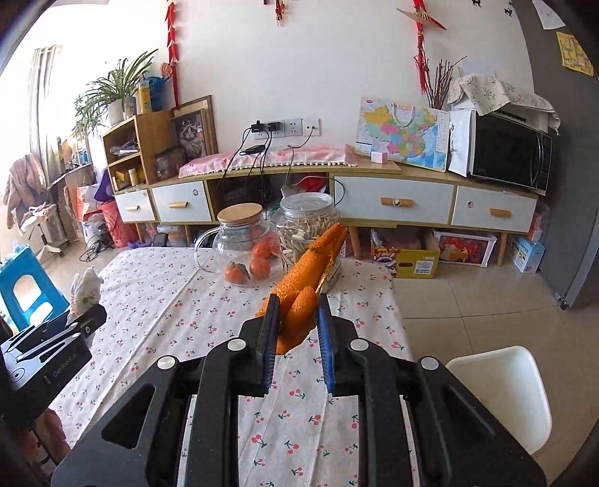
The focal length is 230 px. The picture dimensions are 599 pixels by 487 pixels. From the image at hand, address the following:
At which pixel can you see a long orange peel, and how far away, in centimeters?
[310,277], 12.9 centimeters

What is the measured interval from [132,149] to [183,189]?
16.82 inches

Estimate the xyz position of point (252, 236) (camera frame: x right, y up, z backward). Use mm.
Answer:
(-82, 14, -396)

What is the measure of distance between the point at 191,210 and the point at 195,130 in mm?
479

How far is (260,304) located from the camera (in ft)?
1.23

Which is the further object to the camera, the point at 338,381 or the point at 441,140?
the point at 441,140

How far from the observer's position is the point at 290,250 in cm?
36.6

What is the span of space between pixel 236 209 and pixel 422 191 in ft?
2.22

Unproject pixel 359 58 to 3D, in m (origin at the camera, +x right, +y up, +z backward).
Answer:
(0.271, 0.843, -0.770)

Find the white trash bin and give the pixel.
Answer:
(501,389)

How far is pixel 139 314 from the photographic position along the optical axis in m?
0.35

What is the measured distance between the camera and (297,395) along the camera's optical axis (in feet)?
0.76

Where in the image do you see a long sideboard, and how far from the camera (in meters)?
(393, 194), 0.792 meters

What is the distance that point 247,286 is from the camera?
414 millimetres

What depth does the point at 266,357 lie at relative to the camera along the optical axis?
0.242ft

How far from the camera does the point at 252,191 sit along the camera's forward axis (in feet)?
3.20

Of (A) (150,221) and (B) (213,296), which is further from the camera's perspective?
(A) (150,221)

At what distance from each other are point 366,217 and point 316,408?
2.460ft

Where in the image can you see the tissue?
(86, 288)

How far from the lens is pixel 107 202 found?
1201mm

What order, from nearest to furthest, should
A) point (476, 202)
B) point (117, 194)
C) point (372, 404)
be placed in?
point (372, 404)
point (476, 202)
point (117, 194)

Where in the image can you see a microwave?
(509, 153)
